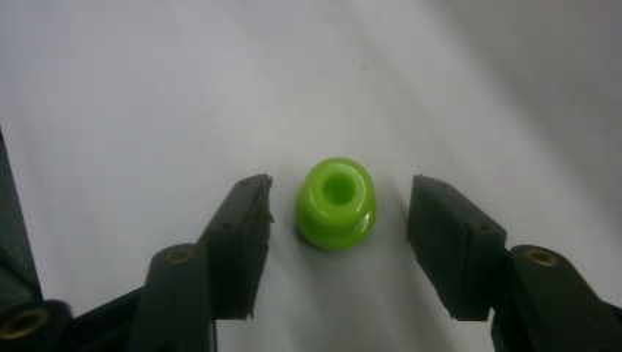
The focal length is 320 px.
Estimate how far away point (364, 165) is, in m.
0.12
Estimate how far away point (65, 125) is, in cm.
13.0
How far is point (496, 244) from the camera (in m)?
0.06
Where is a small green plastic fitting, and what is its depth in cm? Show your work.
Location: (335, 203)
Edges: (336, 157), (336, 250)
Span in the image = 250 − 157 = 93 px
Physical span ≈ 3.0 cm
Depth = focal length × physical span / span in the image = 320 × 3.0 / 93 = 10.3 cm
